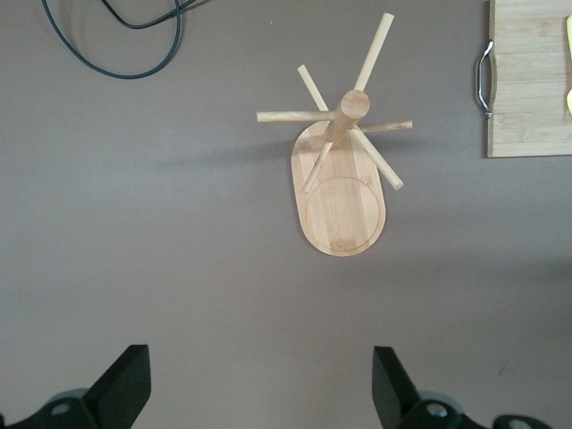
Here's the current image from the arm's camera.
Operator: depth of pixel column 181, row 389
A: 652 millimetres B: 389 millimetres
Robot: A
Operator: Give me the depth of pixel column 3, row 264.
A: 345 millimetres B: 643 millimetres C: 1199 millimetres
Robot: B
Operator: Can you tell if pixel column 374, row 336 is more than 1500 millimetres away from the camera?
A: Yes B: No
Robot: B
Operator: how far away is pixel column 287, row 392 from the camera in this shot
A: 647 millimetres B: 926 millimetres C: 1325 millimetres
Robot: A
